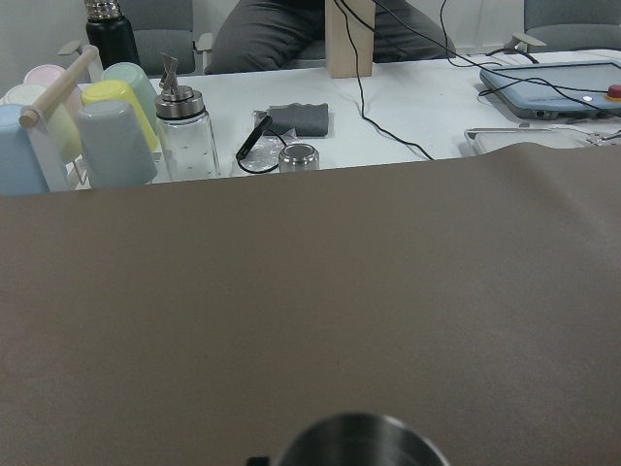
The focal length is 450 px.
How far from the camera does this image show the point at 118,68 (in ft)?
1.881

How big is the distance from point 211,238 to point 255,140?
0.327m

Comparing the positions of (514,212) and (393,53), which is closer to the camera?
(514,212)

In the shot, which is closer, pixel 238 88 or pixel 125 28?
pixel 125 28

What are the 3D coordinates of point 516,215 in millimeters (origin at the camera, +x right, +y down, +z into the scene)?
(181, -17, 395)

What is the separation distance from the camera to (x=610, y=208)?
0.400 m

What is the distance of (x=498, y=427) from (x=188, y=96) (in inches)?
16.20

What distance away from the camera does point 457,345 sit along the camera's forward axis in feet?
0.937

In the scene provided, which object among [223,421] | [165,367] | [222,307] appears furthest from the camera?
[222,307]

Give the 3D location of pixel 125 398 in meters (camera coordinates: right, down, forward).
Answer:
(-0.108, 0.096, 0.263)

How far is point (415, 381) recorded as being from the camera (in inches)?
10.47

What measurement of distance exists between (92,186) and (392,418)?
16.23 inches

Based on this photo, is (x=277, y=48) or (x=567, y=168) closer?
(x=567, y=168)

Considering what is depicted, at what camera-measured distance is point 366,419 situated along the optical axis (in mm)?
245

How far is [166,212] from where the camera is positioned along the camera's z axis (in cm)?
41.8

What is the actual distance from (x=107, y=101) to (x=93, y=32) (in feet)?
0.993

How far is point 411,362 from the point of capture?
0.277 metres

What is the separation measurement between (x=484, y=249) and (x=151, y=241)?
27.5 centimetres

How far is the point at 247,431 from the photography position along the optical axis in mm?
245

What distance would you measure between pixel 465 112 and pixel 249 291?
67.5cm

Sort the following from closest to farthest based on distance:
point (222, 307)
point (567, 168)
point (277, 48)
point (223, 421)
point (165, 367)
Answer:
1. point (223, 421)
2. point (165, 367)
3. point (222, 307)
4. point (567, 168)
5. point (277, 48)

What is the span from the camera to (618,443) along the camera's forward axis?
232 millimetres

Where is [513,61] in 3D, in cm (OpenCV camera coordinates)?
(48.0, -40.9, 106.2)
